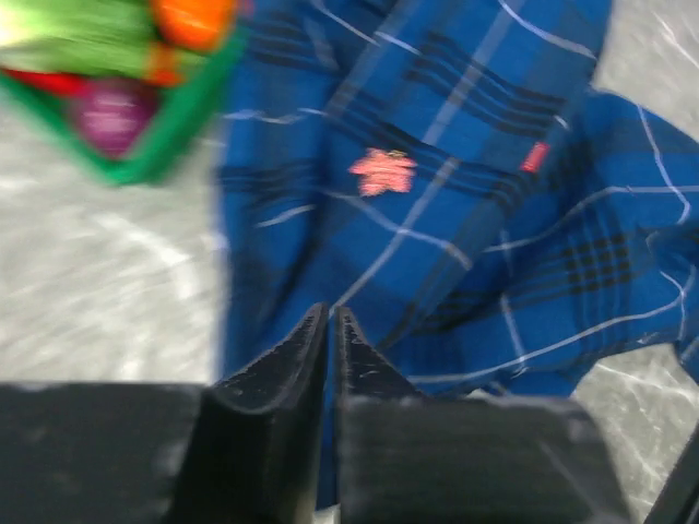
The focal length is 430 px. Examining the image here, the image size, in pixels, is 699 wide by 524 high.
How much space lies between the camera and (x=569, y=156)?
13.12 inches

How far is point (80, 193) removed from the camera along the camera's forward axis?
1.355 feet

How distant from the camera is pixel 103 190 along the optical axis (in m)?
0.411

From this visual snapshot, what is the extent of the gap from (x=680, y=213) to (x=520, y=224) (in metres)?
0.100

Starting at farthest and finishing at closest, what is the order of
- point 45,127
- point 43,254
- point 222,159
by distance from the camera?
1. point 43,254
2. point 45,127
3. point 222,159

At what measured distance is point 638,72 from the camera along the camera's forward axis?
379 millimetres

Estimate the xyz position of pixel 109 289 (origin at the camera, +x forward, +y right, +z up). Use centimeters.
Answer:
(39.5, -22.2, -2.3)

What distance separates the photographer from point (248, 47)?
1.061 feet

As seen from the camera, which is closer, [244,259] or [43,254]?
[244,259]

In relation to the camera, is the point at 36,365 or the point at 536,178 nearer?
the point at 536,178

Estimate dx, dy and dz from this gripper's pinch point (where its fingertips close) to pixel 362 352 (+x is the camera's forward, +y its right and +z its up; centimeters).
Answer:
(-4.9, 0.9, -0.3)

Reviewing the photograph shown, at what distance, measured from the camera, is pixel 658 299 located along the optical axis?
29.3cm

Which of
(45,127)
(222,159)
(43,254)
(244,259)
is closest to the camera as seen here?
(244,259)

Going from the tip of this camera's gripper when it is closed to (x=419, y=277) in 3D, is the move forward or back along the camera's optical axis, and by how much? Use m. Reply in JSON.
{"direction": "forward", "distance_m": 0.132}

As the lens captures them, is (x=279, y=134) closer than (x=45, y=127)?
Yes

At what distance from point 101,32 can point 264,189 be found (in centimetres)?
20.2

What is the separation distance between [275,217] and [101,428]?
26.4 cm

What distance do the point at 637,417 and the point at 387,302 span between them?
0.235 metres

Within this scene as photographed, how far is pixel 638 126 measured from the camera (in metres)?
0.322

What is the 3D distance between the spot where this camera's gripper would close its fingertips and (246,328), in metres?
0.129

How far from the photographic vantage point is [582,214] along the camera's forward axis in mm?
295

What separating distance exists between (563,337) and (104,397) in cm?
31.8

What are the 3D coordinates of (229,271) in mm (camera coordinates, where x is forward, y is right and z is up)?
(271, -75, -4)

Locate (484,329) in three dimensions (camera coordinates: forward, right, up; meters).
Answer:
(0.306, 0.098, -0.046)

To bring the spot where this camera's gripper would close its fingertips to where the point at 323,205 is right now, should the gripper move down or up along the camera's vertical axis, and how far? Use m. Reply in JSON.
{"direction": "up", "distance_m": 0.061}

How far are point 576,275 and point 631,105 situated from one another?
0.156m

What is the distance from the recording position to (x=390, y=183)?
1.039 feet
